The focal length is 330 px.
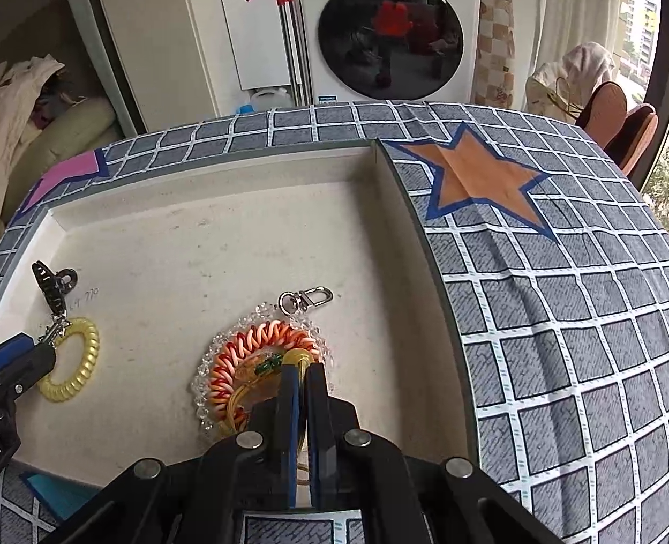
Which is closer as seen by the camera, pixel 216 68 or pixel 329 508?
pixel 329 508

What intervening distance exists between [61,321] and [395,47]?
3.810 ft

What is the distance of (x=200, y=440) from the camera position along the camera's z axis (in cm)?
12.7

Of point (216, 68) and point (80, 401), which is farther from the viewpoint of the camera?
point (216, 68)

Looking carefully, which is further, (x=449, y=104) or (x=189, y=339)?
(x=449, y=104)

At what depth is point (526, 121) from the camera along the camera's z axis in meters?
0.32

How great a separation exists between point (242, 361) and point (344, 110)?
0.28 meters

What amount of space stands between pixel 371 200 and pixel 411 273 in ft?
0.24

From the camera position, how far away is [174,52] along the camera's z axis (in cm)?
68.5

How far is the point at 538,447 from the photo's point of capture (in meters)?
0.12

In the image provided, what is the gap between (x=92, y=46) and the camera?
0.61m

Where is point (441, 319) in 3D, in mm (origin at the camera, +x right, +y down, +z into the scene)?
(46, 19, 134)

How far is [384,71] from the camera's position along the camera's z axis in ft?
3.23

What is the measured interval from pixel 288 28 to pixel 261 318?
926 mm

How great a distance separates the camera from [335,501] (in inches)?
2.43

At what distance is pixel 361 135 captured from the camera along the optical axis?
0.29 m

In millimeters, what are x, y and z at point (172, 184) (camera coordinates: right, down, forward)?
(-120, -68, 220)
